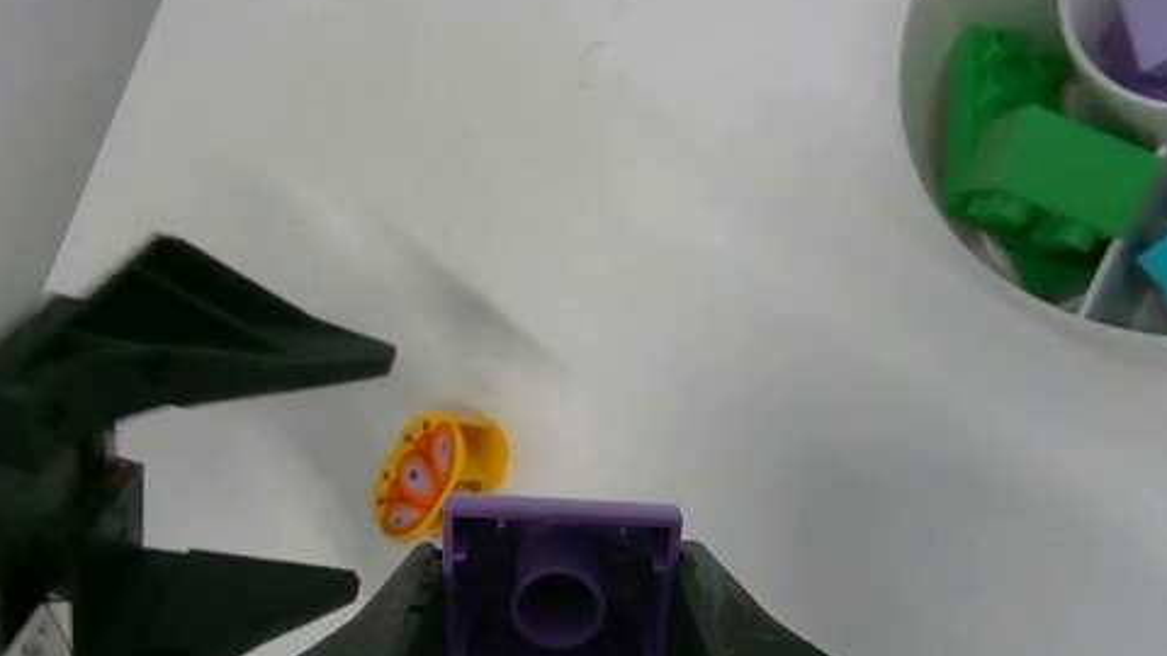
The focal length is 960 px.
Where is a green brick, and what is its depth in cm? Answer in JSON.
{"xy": [1053, 181], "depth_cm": 21.3}
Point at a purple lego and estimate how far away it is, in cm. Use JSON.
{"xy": [555, 581], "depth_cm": 13.8}
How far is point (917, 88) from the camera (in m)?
0.25
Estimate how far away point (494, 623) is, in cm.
13.7
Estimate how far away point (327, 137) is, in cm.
51.9
